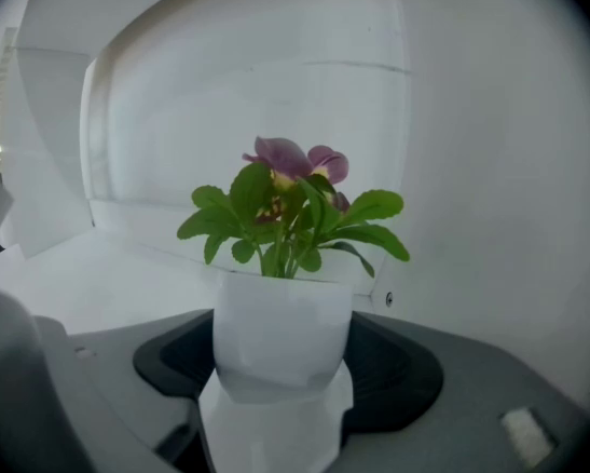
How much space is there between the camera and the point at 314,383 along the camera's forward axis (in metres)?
0.064

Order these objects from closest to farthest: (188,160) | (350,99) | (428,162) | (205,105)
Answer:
(428,162), (350,99), (205,105), (188,160)

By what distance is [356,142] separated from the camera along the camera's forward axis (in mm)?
162

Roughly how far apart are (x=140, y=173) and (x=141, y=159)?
0.030m

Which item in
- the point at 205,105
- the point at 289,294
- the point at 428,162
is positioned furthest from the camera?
the point at 205,105

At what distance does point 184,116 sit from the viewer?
0.612 ft

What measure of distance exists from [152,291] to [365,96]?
443 mm

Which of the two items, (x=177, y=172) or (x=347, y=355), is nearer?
(x=347, y=355)

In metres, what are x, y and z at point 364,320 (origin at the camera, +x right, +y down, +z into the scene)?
(0.032, 0.039, 0.069)

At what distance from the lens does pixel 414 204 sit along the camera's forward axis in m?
0.142

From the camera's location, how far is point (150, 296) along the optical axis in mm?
236

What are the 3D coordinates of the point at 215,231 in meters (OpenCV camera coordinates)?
(-0.044, -0.003, 0.083)

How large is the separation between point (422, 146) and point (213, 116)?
0.257 m

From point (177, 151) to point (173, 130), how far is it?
40 millimetres

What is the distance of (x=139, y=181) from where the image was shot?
9.94 inches

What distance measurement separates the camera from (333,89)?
143 millimetres

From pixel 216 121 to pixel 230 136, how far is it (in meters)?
0.035

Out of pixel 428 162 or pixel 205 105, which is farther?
pixel 205 105

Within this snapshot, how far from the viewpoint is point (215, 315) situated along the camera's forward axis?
0.214 feet

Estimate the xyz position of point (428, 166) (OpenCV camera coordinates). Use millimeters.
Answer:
(121, -61, 118)

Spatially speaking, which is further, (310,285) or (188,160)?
(188,160)

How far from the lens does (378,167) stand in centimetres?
16.7

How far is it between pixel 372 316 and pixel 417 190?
0.442ft
